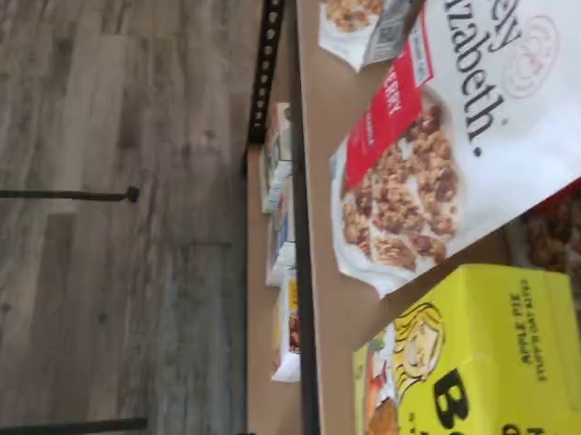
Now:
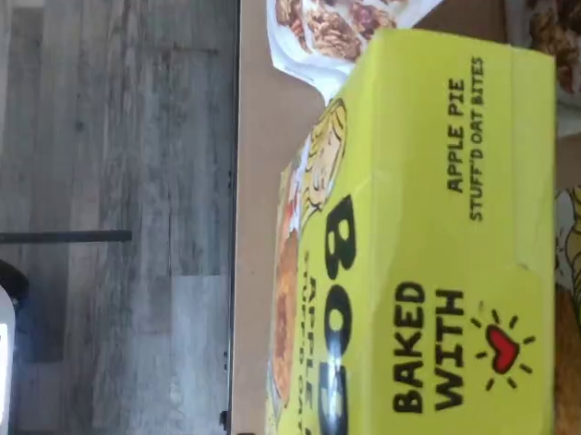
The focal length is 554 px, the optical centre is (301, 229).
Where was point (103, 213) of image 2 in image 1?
[121, 402]
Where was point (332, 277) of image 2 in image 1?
[449, 427]
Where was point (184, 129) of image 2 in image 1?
[200, 315]
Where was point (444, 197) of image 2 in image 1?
[520, 367]
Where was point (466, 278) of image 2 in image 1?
[544, 419]
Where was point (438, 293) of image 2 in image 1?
[528, 430]
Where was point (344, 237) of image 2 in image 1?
[456, 398]
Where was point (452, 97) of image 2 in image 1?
[513, 304]
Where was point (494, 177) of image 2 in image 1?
[549, 353]
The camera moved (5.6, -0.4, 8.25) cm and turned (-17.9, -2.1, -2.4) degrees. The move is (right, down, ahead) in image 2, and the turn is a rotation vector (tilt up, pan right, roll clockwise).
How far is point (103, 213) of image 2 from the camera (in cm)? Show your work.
Match in image 1: (121, 402)
Lens distortion: small
With the camera's turn undone = (121, 402) rotated by (17.9, 2.1, 2.4) degrees = (147, 216)
Disparity in x = 147 - 103 = 44 px
Pixels from centre = 147 - 301 = -154 px
Depth = (focal length * move right - pixels from centre * move ahead) / disparity = (554 * 5.6 - (-154) * 8.25) / 44 = (3102.4 - (-1270.5)) / 44 = 4372.9 / 44 = 99.4 cm
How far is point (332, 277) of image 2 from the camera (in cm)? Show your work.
Match in image 1: (449, 427)
Lens distortion: small
With the camera's turn undone = (449, 427) rotated by (17.9, 2.1, 2.4) degrees = (457, 253)
Disparity in x = 457 - 332 = 125 px
Pixels from centre = 457 - 301 = 156 px
Depth = (focal length * move right - pixels from centre * move ahead) / disparity = (554 * 5.6 - 156 * 8.25) / 125 = (3102.4 - 1287) / 125 = 1815.4 / 125 = 14.5 cm
